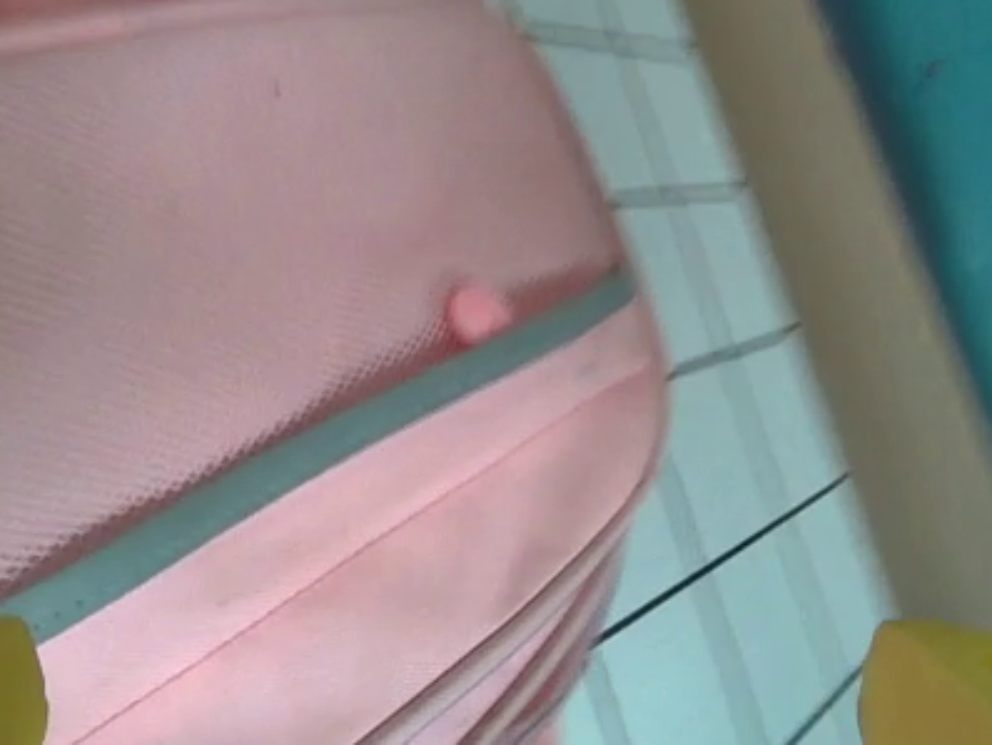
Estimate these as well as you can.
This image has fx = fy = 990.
lateral correction for the pink backpack @ (140, 282): Left.
the grey reflective strip @ (208, 512) from gripper fingertips: 9.4 centimeters.
remaining stroke from the fingertips to the pink backpack @ (140, 282): 9.2 centimeters.
